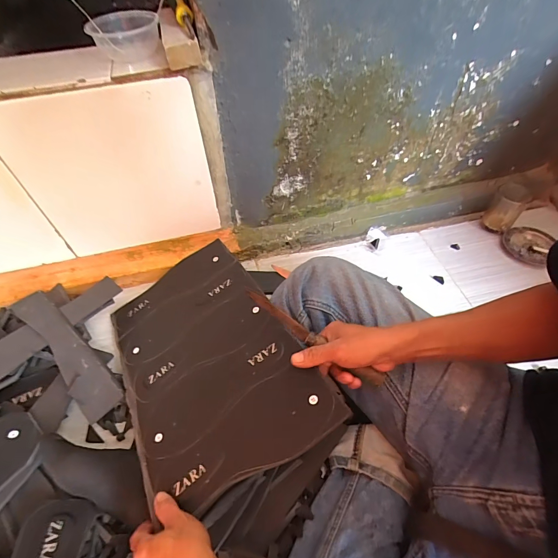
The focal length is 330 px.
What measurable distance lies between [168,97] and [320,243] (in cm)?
41.4

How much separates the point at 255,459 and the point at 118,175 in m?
0.50

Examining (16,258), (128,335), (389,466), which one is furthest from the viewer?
(16,258)

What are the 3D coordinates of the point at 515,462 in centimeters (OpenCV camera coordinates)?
(24.5, 19.1, 33.6)

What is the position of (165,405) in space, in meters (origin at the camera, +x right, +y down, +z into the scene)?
(-0.163, 0.183, 0.471)

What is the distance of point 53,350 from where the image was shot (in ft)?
1.80

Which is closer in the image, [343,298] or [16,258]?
[343,298]

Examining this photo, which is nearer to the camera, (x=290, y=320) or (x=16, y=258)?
(x=290, y=320)

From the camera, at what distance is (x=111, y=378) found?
1.750 ft

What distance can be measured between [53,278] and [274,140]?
1.713 ft

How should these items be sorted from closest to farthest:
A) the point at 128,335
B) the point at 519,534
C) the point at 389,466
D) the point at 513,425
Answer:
1. the point at 519,534
2. the point at 513,425
3. the point at 389,466
4. the point at 128,335

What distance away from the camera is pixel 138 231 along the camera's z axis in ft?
2.20

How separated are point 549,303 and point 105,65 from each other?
66.5cm

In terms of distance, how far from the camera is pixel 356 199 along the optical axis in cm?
76.6

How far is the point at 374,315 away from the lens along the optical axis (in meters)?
0.45

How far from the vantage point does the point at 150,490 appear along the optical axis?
1.325 feet

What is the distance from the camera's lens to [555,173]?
80.4 cm

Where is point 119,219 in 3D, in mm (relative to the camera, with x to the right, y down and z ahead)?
(-306, -113, 639)

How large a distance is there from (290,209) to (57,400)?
55.6 centimetres

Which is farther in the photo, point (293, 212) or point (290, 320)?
point (293, 212)

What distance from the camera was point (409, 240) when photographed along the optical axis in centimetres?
77.0

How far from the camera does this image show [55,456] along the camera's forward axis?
0.43 m

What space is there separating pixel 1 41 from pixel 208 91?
2134 mm
